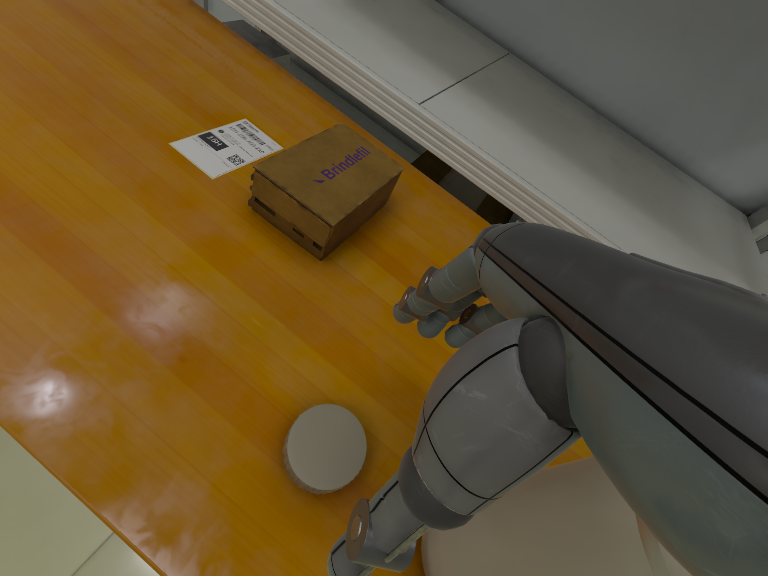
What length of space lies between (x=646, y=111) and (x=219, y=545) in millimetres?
1181

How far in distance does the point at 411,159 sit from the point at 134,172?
927mm

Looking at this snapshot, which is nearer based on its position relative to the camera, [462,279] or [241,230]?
[462,279]

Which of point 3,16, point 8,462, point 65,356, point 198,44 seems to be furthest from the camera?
point 8,462

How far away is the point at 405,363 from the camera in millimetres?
423

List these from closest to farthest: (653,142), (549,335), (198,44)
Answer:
1. (549,335)
2. (198,44)
3. (653,142)

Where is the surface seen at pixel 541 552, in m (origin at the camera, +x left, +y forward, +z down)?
(-0.087, 0.199, 0.146)

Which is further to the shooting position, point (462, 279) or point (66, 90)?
point (66, 90)

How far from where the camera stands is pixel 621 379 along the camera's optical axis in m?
0.063

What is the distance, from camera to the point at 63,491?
80.0 centimetres

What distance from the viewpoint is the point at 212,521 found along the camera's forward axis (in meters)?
0.280

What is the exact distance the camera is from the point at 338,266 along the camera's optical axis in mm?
468

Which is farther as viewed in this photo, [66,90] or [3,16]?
[3,16]

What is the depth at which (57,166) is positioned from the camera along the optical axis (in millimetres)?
401

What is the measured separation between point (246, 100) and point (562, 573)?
691 mm

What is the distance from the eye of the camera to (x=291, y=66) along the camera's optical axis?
4.177 feet

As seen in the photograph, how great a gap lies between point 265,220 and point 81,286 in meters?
0.202

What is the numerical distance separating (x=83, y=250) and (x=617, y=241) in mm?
705

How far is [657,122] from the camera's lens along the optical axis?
896 millimetres

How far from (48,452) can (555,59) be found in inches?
46.78

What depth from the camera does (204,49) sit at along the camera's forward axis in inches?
24.85

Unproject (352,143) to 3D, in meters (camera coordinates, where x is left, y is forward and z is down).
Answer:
(0.045, 0.508, -0.204)

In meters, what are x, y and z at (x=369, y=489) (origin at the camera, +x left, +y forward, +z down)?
(0.013, 0.333, 0.187)
